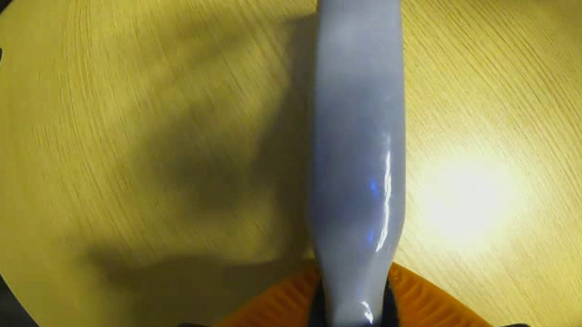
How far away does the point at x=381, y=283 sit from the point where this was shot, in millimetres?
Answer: Approximately 96 mm.
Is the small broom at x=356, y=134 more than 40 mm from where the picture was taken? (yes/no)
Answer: Yes
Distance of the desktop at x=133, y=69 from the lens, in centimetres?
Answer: The camera is 13.3 cm from the desktop at x=133, y=69.
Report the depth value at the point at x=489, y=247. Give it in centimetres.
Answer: 11.5 cm.
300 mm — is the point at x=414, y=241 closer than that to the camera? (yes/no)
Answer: Yes
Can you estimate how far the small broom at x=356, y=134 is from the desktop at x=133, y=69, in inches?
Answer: They're about 4.7 in apart.
